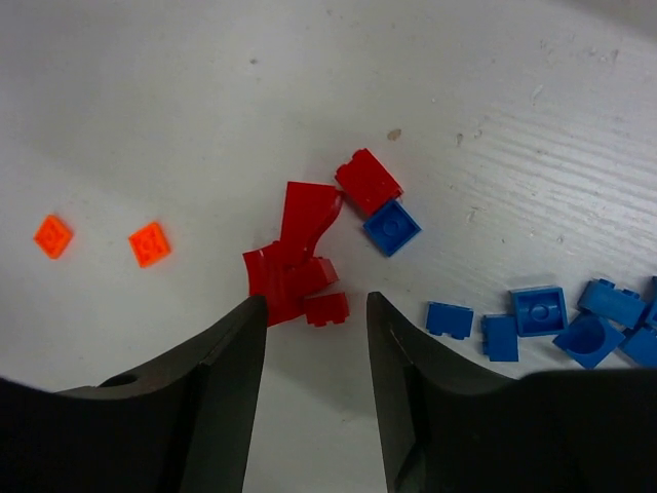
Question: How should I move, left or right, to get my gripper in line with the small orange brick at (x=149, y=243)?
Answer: The answer is left.

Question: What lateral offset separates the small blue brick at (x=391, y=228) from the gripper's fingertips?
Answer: Just about 1.1 inches right.

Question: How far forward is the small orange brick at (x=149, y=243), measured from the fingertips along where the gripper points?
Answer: 1.6 inches forward.

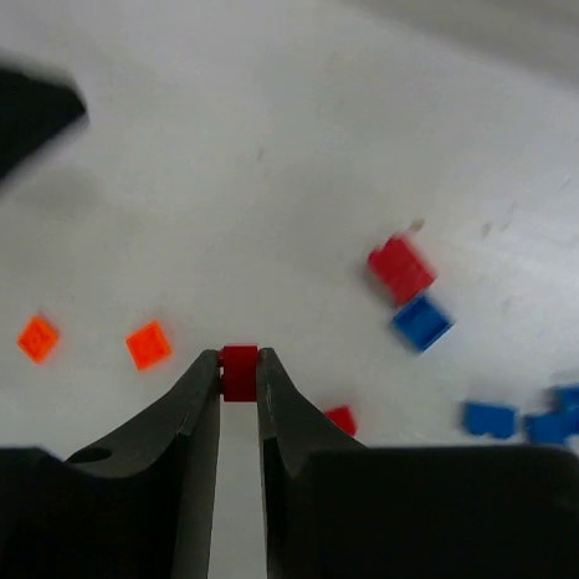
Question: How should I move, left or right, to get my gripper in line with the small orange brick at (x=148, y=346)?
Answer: The answer is left.

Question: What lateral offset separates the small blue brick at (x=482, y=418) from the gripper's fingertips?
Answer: Just about 3.4 inches right.

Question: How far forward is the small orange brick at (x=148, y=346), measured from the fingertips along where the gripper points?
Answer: 1.7 inches forward.

